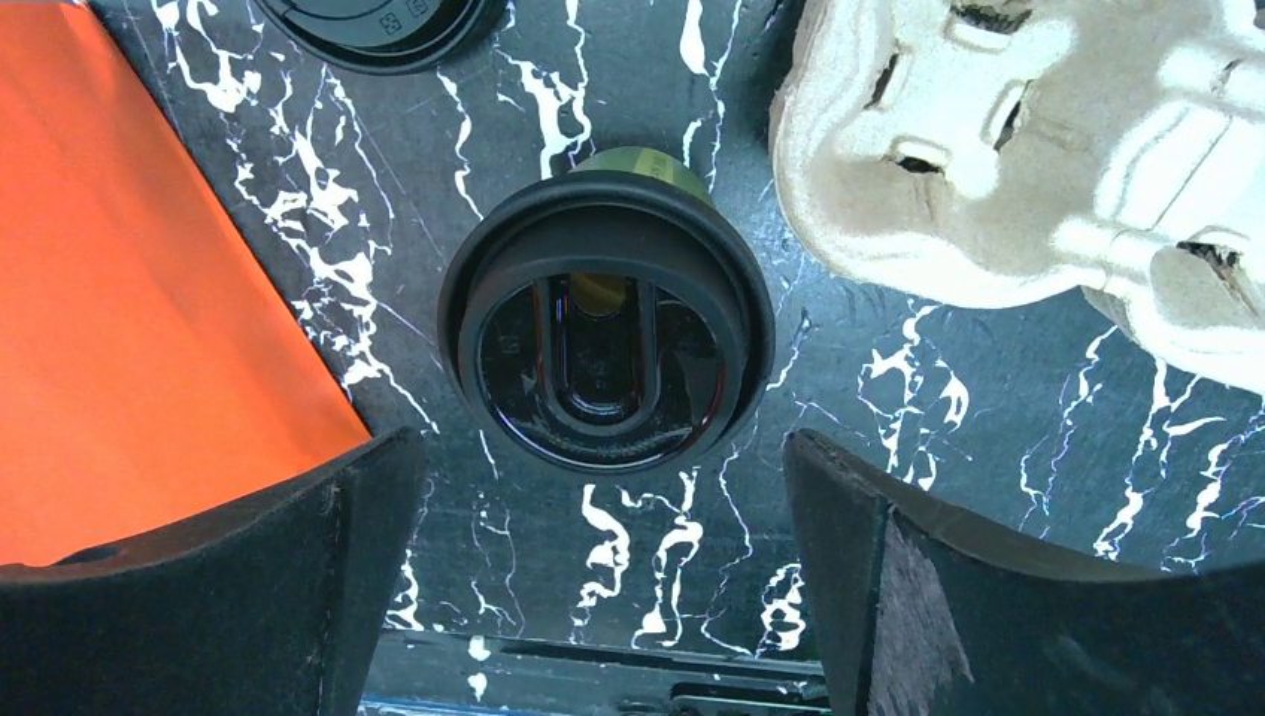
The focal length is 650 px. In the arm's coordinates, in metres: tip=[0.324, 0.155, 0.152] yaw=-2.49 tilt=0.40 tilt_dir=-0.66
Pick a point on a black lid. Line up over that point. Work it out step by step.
Black lid: at (607, 312)
Spot straight below the gripper: (609, 399)
Gap right in the image ≈ -0.001 m
Gap up in the image ≈ 0.023 m
Image right, in the arm's axes = (cos(yaw), sin(yaw)) = (cos(-2.49), sin(-2.49)) = (-0.795, -0.606)
Image up, in the arm's axes = (-sin(yaw), cos(yaw)) = (0.606, -0.795)
Move = gap right × image right + gap up × image up = -0.001 × (-0.795, -0.606) + 0.023 × (0.606, -0.795) = (0.015, -0.018) m
Goal = tip + move = (0.324, 0.155) + (0.015, -0.018) = (0.339, 0.137) m
Length of the move = √(0.015² + (-0.018)²) = 0.023 m
Lined up before moving (within 0.02 m)? 0.023 ≥ 0.02, so no
